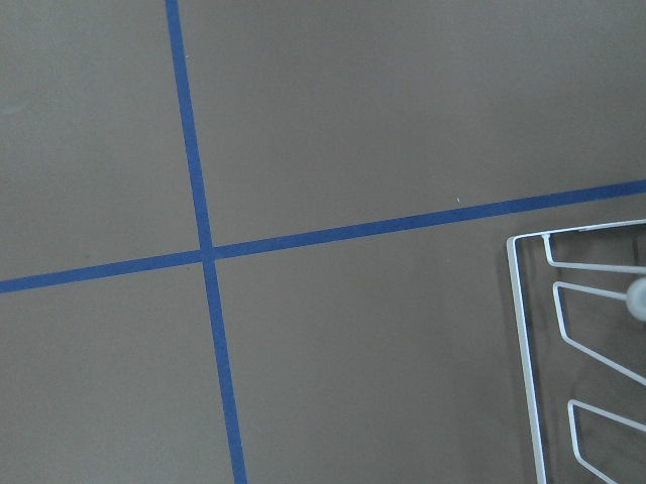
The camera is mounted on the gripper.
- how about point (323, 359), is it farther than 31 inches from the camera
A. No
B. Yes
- A
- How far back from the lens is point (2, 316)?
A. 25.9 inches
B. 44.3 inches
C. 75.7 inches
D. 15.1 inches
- D
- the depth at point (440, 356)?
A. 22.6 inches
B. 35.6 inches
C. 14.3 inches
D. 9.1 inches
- C
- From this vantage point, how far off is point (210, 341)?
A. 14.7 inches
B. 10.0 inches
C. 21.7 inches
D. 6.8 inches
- A
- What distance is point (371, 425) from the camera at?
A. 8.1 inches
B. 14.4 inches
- B
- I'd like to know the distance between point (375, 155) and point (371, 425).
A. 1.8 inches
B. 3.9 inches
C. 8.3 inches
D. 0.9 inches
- C
